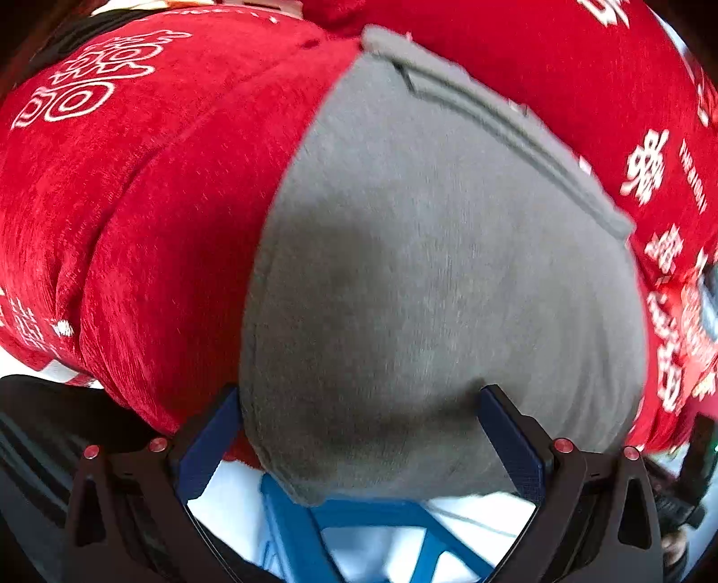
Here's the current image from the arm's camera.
* **depth margin the spot at (437, 201) over the spot at (164, 363):** 1in
* **depth margin the spot at (479, 129) over the grey garment @ (440, 269):** 2in
* **the red cloth @ (157, 202) range from camera:** 4in
* **measured depth of the spot at (483, 145):** 6in
* **camera range to the spot at (219, 425):** 3in
